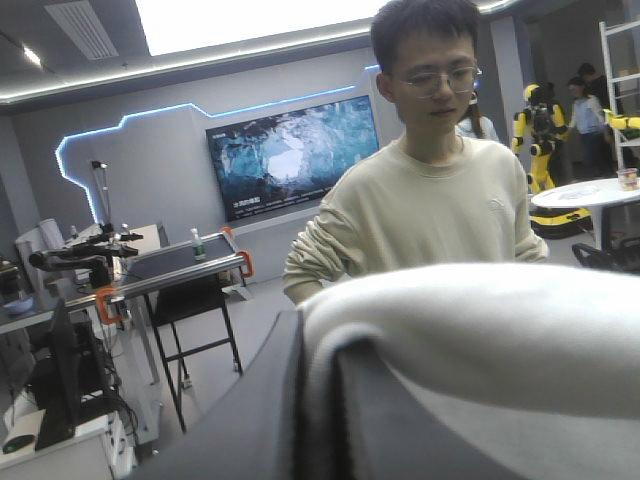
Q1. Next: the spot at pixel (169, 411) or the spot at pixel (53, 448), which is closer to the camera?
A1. The spot at pixel (53, 448)

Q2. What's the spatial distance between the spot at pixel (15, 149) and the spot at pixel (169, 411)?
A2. 9.9 feet

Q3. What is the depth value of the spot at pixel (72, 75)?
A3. 15.0 feet

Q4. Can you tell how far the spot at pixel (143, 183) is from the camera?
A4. 16.4 feet

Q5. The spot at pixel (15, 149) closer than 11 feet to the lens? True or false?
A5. False

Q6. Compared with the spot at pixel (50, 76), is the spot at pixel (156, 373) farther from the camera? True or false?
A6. False

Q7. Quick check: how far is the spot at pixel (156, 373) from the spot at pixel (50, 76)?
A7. 9.3 feet

